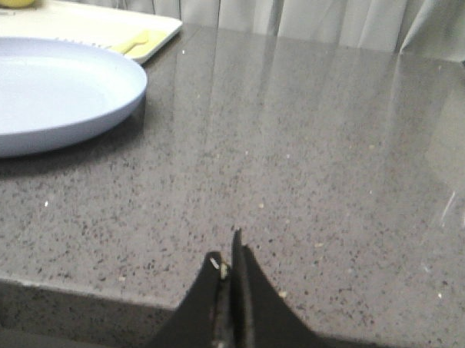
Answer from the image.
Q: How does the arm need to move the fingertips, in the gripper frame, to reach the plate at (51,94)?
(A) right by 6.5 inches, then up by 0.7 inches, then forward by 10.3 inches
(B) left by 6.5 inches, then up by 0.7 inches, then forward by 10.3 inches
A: B
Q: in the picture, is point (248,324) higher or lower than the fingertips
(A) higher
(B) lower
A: B
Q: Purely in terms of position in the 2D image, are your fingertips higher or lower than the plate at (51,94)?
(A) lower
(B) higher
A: A
